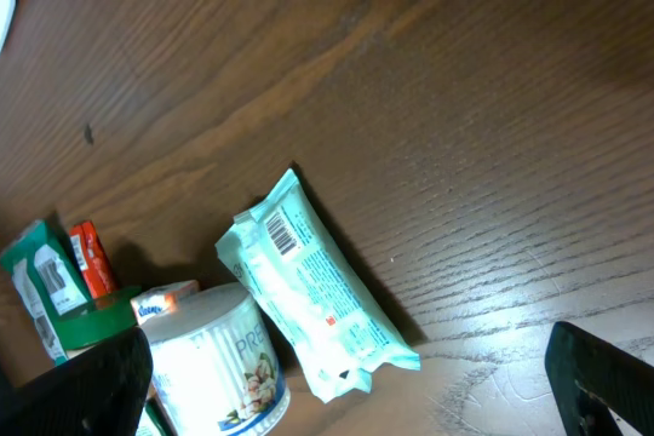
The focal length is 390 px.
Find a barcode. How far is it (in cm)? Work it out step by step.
Position in the image: (285, 241)
Edges: (271, 218), (290, 250)
Size in pixels = sqrt((290 - 271)^2 + (250 - 218)^2) = 37 px
Physical size ≈ 2.3 cm
Depth = focal length * physical size / size in pixels = 390 * 2.3 / 37 = 24.2 cm
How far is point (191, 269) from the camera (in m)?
0.30
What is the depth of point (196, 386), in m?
0.22
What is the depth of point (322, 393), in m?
0.25
